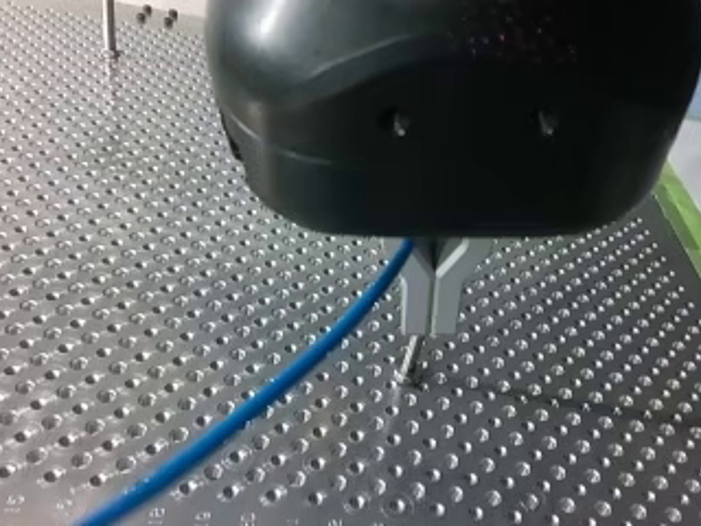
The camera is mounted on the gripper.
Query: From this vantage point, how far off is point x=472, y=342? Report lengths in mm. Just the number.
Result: 426
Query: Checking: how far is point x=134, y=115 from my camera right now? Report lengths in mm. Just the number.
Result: 599
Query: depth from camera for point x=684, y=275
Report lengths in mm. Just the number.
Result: 538
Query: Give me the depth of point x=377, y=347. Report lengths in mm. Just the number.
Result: 411
